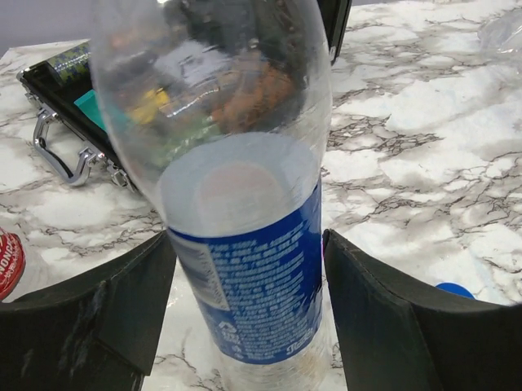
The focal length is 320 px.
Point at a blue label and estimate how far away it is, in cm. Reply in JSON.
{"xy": [254, 280], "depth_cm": 10.2}
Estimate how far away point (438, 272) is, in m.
0.228
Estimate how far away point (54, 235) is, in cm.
27.3
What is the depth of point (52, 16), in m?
0.489
